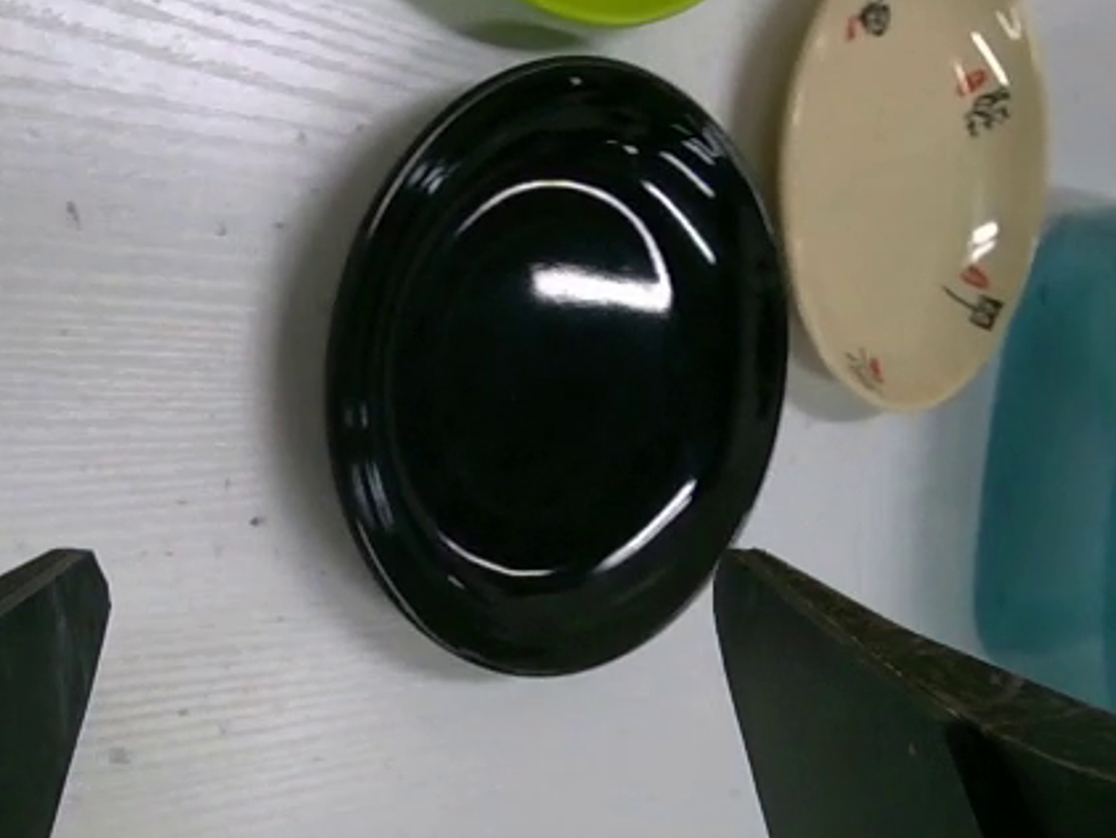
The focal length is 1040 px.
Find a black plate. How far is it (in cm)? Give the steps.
Pixel: (558, 369)
Endpoints: (558, 59), (558, 672)
Span in the image = 672 - 59 = 613 px
True span ≈ 14.7 cm
Distance from the camera = focal length × true span / span in the image = 1040 × 14.7 / 613 = 24.9 cm
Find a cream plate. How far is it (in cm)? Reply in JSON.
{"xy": [918, 123], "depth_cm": 34.8}
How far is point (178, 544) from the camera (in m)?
0.216
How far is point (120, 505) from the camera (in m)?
0.207
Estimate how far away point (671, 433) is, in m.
0.287
